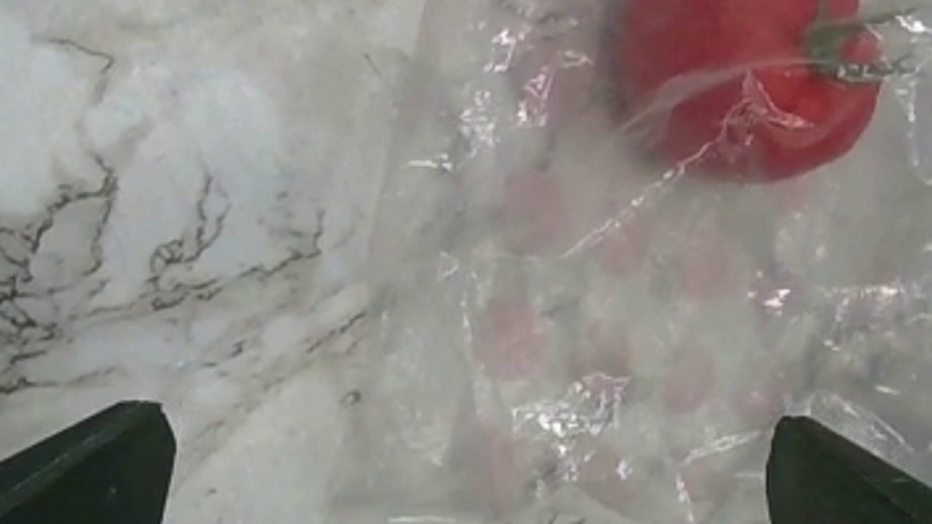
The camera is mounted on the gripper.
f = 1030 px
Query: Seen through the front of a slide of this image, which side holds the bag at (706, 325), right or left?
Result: Right.
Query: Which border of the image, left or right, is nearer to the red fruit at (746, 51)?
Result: Right.
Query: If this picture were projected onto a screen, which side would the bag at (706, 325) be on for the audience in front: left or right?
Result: Right.
